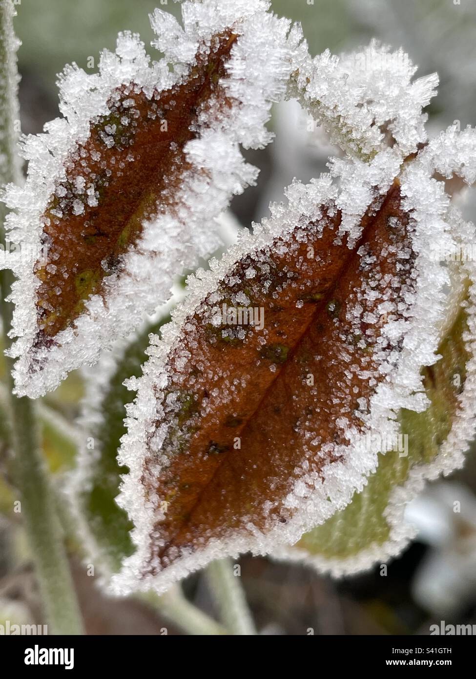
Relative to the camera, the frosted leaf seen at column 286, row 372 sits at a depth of 3.6 inches.
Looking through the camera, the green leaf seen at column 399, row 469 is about 4.1 inches away.
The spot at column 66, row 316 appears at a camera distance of 3.5 inches.
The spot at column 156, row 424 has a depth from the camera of 3.6 inches.
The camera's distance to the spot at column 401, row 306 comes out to 3.4 inches.
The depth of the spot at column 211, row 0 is 3.4 inches.
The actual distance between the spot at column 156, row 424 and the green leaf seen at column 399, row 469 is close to 1.1 inches.
